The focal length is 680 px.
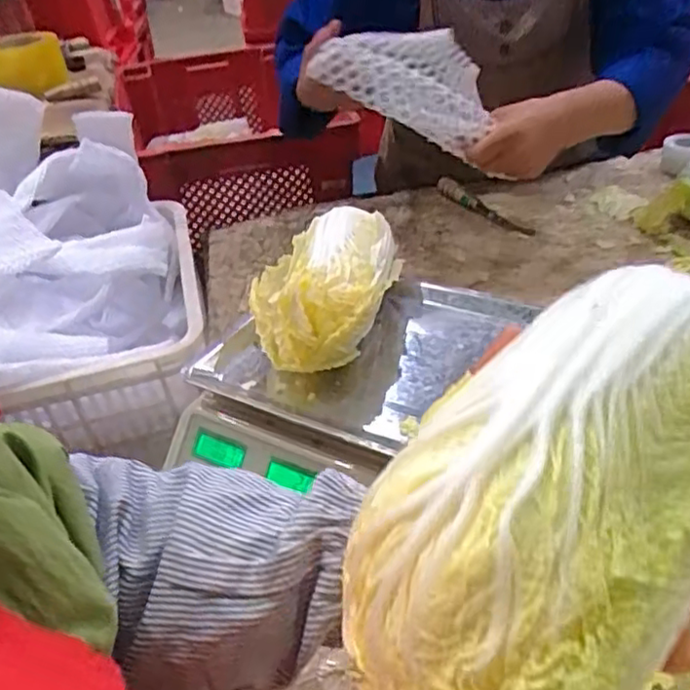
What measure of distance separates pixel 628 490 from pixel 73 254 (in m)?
0.757

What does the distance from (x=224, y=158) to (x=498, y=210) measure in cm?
47.4

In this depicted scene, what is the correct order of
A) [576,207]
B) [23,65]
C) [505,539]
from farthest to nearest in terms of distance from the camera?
[23,65], [576,207], [505,539]

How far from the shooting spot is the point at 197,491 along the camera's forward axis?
1.158 ft

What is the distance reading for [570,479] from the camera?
208 mm

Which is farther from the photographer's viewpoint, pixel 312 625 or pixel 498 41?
pixel 498 41

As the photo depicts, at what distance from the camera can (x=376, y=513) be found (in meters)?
0.224

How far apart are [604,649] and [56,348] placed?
69.4 cm

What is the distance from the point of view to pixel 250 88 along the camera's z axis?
1516 millimetres

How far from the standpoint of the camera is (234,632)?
12.22 inches

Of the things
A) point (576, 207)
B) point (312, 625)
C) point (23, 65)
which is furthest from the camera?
point (23, 65)

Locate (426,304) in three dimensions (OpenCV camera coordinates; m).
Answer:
(0.082, -0.041, 0.681)

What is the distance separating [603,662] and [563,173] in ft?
3.279

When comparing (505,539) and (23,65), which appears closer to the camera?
(505,539)

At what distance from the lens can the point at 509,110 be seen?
2.484ft

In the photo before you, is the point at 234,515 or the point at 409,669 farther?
the point at 234,515

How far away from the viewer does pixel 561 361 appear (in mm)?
228

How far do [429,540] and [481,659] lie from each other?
0.036m

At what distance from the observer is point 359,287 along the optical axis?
1.955ft

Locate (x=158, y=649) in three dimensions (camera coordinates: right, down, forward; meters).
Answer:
(-0.086, 0.141, 0.314)

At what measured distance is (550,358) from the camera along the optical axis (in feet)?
0.763

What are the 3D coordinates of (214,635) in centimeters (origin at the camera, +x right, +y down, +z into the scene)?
(-5.9, 13.3, 31.1)

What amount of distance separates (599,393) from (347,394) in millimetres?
384
